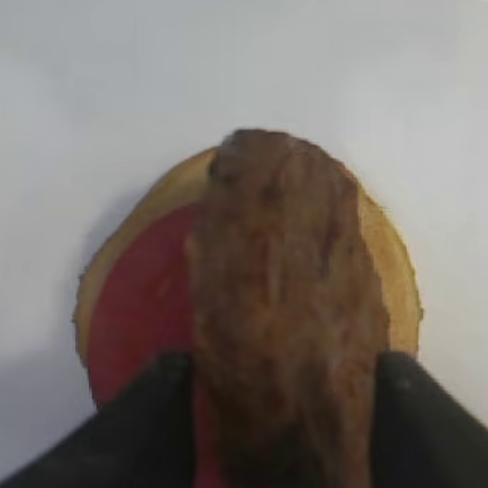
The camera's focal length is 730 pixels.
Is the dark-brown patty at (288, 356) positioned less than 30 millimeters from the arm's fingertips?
Yes.

